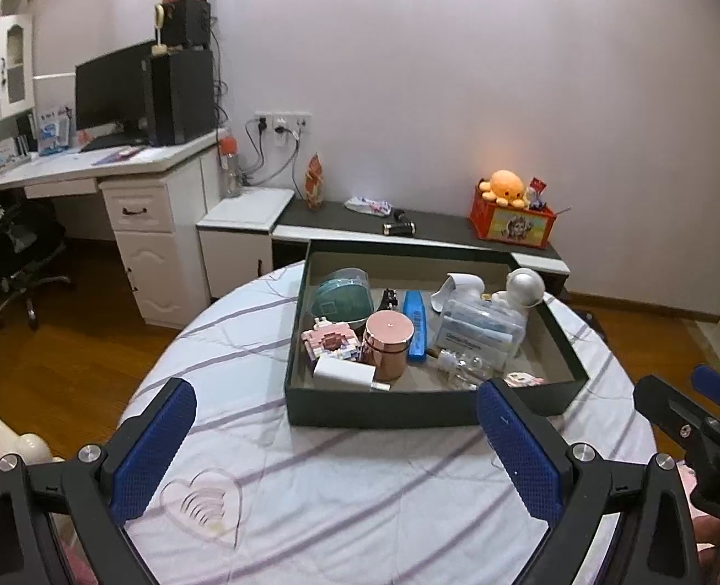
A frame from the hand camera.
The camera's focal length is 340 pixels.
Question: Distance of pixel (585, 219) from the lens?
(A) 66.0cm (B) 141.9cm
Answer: B

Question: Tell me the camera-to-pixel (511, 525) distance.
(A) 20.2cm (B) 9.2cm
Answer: A

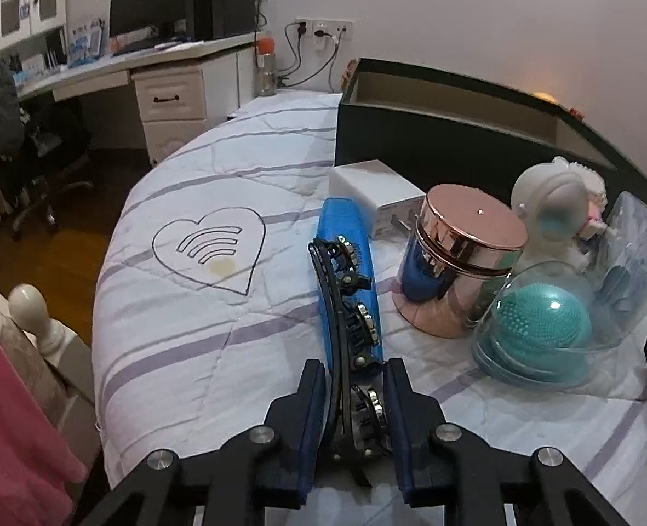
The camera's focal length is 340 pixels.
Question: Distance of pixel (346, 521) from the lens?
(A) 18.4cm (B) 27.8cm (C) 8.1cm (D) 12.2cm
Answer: C

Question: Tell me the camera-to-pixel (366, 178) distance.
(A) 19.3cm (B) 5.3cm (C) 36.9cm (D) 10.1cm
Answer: A

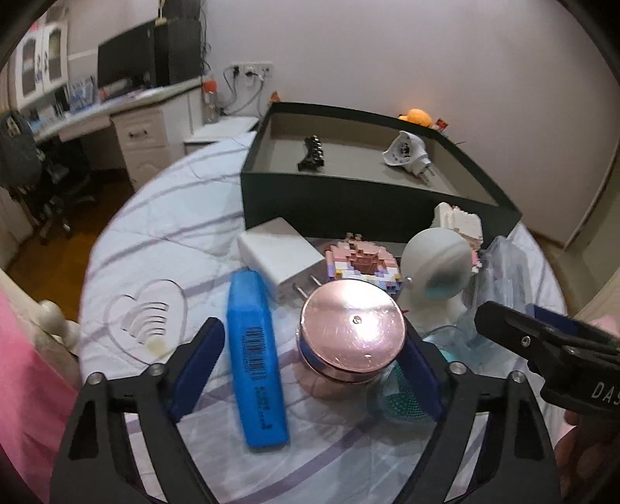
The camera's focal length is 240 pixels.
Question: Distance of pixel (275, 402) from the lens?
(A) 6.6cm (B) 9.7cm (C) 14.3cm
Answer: B

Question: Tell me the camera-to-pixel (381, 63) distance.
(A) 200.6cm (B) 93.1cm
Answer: B

